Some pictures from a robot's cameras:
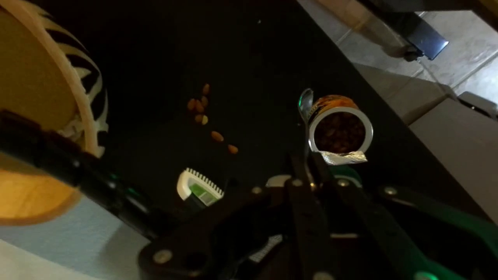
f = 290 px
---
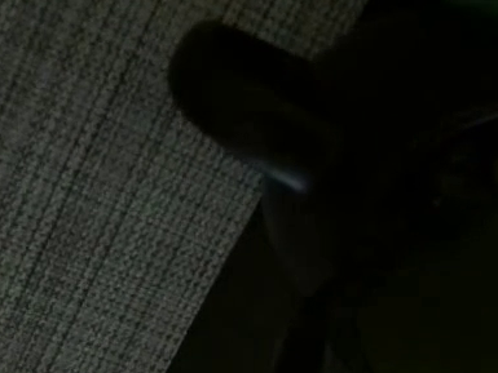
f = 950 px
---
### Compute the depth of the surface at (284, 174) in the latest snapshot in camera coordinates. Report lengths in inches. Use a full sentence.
The depth at the surface at (284, 174) in the latest snapshot is 8.7 inches.

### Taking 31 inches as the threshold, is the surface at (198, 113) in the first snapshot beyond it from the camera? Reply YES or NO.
NO

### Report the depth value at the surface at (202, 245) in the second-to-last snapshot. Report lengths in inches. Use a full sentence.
The photo places the surface at (202, 245) in the second-to-last snapshot at a depth of 3.5 inches.

